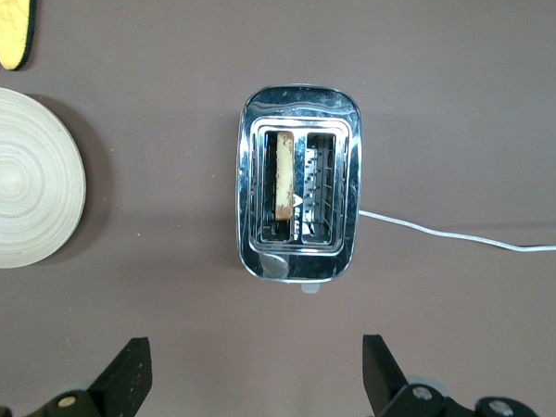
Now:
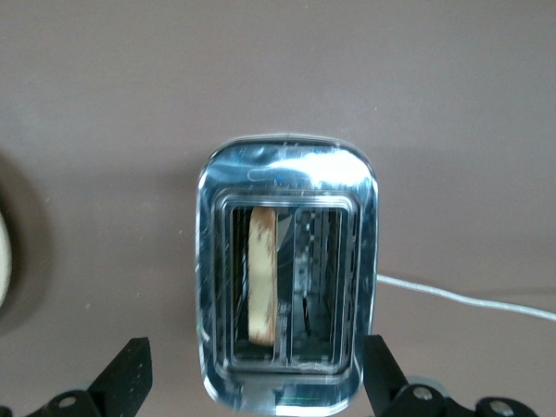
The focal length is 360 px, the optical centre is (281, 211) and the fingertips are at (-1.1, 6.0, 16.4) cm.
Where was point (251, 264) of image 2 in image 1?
[279, 160]
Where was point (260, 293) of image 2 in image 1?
[284, 177]
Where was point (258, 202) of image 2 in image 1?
[282, 127]
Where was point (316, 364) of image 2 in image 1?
[319, 243]
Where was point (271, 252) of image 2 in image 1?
[291, 152]
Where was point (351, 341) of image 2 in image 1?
[343, 227]
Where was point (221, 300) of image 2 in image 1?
[255, 198]
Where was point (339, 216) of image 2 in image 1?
[335, 139]
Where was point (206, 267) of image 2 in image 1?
[245, 172]
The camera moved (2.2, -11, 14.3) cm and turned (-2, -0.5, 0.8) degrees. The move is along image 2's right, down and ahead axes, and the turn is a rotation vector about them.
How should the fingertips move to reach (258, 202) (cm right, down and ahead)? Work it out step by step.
Same point in image 1: (282, 127)
Lens distortion: small
With the camera's turn undone = (282, 127) rotated by (2, 0.5, -0.8) degrees = (284, 114)
Disparity in y = 114 − 202 = -88 px
Pixels from centre = 114 − 211 = -97 px
Depth = (focal length × move down − pixels from centre × move ahead) ÷ disparity = (360 × (-11) − (-97) × 14.3) ÷ (-88) = (-3960 − (-1387.1)) ÷ (-88) = -2572.9 ÷ (-88) = 29.2 cm
Right of the camera = (x − centre x) × depth ÷ focal length = (258 − 281) × 29.2 ÷ 360 = -1.9 cm
Down from the camera = (y − centre y) × depth ÷ focal length = (202 − 211) × 29.2 ÷ 360 = -0.7 cm
Offset = (right, down, depth) − fingertips = (-1.9, -0.7, 29.2) − (-1.1, 6.0, 16.4) = (-0.8, -6.7, 12.8) cm
Would the fingertips close on that exact spot? no
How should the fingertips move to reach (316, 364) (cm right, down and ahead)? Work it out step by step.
Same point in image 1: (319, 243)
Lens distortion: small
With the camera's turn undone = (319, 243) rotated by (2, 0.5, -0.8) degrees = (322, 230)
Disparity in y = 230 − 364 = -134 px
Pixels from centre = 230 − 211 = 19 px
Depth = (focal length × move down − pixels from centre × move ahead) ÷ disparity = (360 × (-11) − 19 × 14.3) ÷ (-134) = (-3960 − 271.7) ÷ (-134) = -4231.7 ÷ (-134) = 31.6 cm
Right of the camera = (x − centre x) × depth ÷ focal length = (316 − 281) × 31.6 ÷ 360 = 3.1 cm
Down from the camera = (y − centre y) × depth ÷ focal length = (364 − 211) × 31.6 ÷ 360 = 13.4 cm
Offset = (right, down, depth) − fingertips = (3.1, 13.4, 31.6) − (-1.1, 6.0, 16.4) = (4.2, 7.4, 15.2) cm
Would the fingertips close on that exact spot? no
